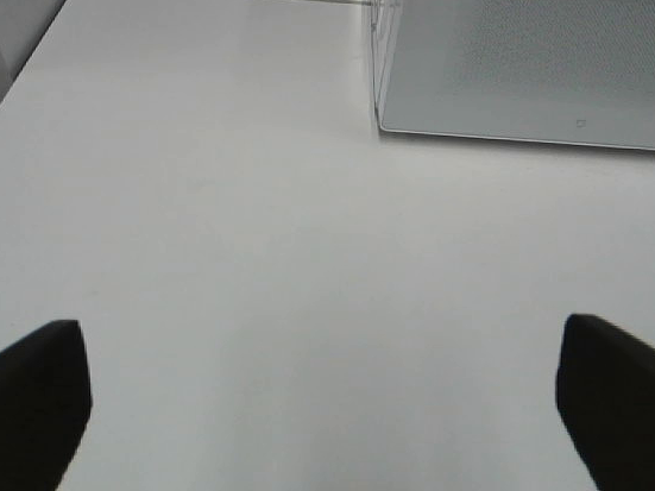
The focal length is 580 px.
What is the distance between the camera and point x=405, y=441? Measure in meters. Roughly is fine. Answer: 0.36 metres from the camera.
How far from the camera would you say point x=565, y=445 is? Measure in meters. Roughly is fine. Answer: 0.37 metres or so.
Report the depth value at point x=339, y=80. Measure in meters. Roughly is fine. Answer: 0.58 metres or so.
Distance, point x=174, y=388 to point x=405, y=441? Measure in meters. Roughly is fine. Answer: It comes to 0.15 metres.
